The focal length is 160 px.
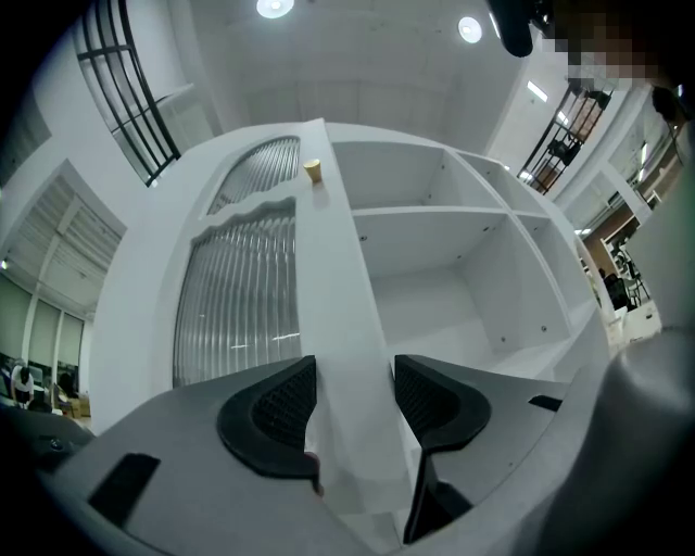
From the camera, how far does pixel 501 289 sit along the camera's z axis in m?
0.343

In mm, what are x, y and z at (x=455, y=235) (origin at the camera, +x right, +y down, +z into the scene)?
(241, -96, 337)

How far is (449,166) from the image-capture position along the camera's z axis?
1.416ft

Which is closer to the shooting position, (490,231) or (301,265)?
(301,265)

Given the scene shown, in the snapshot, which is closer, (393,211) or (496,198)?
(393,211)

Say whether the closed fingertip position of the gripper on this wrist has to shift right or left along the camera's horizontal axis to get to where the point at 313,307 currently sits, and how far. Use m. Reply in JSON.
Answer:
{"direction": "left", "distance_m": 0.034}

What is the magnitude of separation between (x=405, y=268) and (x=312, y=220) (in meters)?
0.362

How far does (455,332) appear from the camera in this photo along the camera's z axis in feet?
1.293

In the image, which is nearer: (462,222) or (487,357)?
(462,222)

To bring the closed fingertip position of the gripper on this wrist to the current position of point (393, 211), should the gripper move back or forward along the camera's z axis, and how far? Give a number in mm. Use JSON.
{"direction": "forward", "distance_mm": 141}

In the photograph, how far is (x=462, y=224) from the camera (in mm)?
306

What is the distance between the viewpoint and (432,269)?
1.568 feet

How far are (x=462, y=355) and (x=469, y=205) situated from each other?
424 mm

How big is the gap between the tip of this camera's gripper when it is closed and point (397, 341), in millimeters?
311

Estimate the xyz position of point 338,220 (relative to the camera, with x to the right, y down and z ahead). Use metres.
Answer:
(-0.011, -0.045, 0.127)

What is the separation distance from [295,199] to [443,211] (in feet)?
0.834

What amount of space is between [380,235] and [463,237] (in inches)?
9.03

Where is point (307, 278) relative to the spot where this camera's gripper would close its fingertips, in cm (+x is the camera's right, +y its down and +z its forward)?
(-3.9, -5.2, 0.4)

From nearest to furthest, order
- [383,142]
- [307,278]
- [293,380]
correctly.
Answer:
[293,380], [307,278], [383,142]

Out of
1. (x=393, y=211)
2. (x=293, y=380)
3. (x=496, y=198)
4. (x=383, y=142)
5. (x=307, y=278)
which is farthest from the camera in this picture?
(x=383, y=142)

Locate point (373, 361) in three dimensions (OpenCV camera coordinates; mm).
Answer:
(13, 53, 95)

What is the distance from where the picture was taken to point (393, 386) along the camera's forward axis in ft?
0.293

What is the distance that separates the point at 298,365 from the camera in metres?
0.079

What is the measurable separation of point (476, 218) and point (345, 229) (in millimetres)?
333

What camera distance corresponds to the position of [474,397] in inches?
1.53

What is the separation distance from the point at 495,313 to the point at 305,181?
20.95 inches

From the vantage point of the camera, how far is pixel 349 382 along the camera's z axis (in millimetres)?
91
